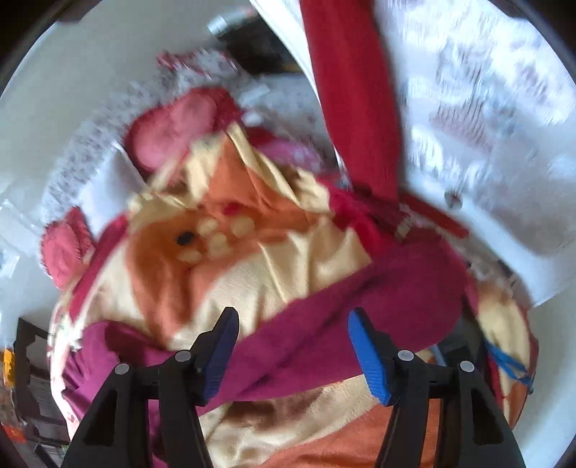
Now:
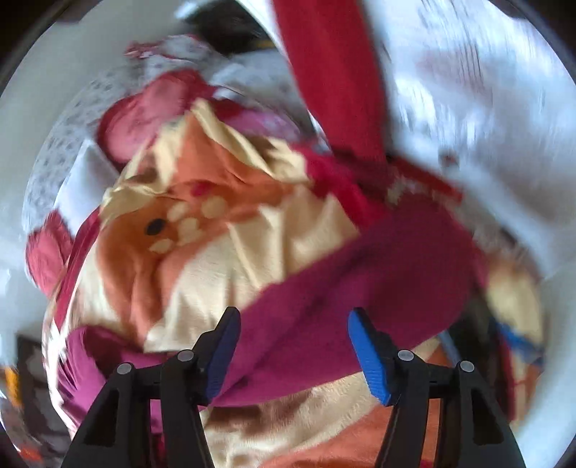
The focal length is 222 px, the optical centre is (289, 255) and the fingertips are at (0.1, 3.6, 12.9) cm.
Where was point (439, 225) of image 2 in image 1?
[440, 255]
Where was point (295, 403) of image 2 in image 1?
[306, 401]
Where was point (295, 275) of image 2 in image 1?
[317, 292]
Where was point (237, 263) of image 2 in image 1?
[268, 279]
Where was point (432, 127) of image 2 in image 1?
[439, 171]
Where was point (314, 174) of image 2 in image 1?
[336, 207]
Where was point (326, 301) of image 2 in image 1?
[341, 315]
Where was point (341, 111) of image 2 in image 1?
[362, 149]
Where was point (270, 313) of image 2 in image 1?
[294, 323]
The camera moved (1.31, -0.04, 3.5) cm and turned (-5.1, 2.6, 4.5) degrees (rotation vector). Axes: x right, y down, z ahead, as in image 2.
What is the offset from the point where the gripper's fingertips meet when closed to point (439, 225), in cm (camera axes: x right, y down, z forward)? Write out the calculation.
In image 1: (440, 255)
Lens distortion: too large to triangulate
Depth by eye ≈ 15.1 cm
Right of the camera ≈ 12.2 cm
Down from the camera ≈ -2.5 cm
Offset = (right, down, depth) - fingertips = (12.2, -2.5, 15.1) - (0.1, 3.6, 12.9) = (12.1, -6.1, 2.2) cm
Would the fingertips close on that exact spot? no
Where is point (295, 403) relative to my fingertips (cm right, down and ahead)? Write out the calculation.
In image 1: (306, 401)
Lens distortion: large, but it mostly cancels out here
Without the rotation = (306, 401) rotated by (5.1, -2.6, -4.5) degrees = (305, 373)
Shift in y = 373 - 403 = -30 px
Pixels from centre = 373 - 255 = 118 px
Depth = (focal length * move down - pixels from centre * move ahead) / shift = (222 * (-0.04) - 118 * 3.5) / (-30) = (-8.88 - 413) / (-30) = -421.88 / (-30) = 14.1 cm
Right of the camera ≈ 0.4 cm
Down from the camera ≈ 11.2 cm
Offset = (right, down, depth) - fingertips = (0.4, 11.2, 14.1) - (0.1, 3.6, 12.9) = (0.3, 7.6, 1.2) cm
Would the fingertips close on that exact spot? no
